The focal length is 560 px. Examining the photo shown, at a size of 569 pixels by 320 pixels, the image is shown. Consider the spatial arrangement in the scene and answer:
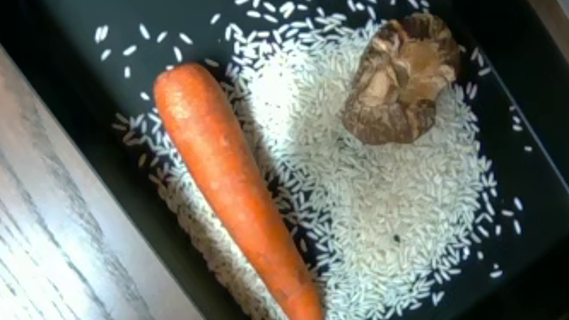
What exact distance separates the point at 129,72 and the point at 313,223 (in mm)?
110

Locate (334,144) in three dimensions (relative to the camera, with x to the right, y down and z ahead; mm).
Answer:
(23, -7, 262)

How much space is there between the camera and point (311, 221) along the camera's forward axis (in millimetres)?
263

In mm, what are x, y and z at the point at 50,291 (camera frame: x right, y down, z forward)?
(-108, 61, 256)

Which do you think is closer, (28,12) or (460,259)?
(28,12)

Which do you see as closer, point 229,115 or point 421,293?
point 229,115

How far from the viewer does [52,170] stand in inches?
10.03

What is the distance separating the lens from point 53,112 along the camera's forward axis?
0.732ft

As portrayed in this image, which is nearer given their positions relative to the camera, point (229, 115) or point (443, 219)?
point (229, 115)

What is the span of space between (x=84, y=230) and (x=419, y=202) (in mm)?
158

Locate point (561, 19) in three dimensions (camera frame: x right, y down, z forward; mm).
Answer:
(138, -70, 275)

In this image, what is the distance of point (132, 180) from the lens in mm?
254

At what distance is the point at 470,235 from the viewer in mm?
272

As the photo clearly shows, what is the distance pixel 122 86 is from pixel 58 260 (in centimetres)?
8.5

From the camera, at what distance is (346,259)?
265mm

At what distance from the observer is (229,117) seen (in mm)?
237

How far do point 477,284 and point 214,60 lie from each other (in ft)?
0.553

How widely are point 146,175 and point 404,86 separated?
12.3cm

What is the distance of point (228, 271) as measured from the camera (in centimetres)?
25.9

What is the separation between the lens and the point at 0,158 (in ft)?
0.829

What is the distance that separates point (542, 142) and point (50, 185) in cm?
23.7
